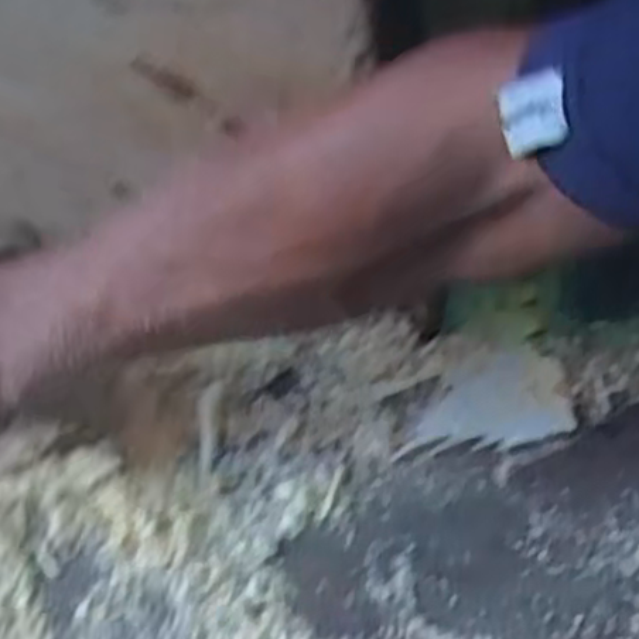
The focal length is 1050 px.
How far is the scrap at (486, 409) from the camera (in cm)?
55.4
